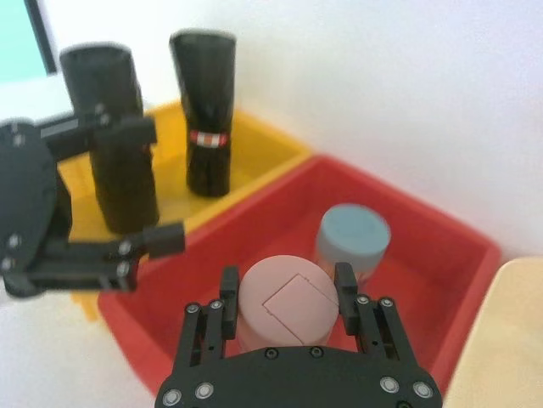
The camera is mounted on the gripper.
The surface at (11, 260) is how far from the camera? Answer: 4.9 in.
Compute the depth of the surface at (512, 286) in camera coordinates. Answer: 9.6 in.
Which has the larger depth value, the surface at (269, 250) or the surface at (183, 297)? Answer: The surface at (269, 250).
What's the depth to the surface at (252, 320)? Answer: 5.4 in.
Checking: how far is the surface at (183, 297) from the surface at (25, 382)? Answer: 4.4 in.
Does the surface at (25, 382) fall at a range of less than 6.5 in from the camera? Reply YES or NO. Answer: NO.
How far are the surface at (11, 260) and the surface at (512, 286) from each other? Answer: 11.9 in.
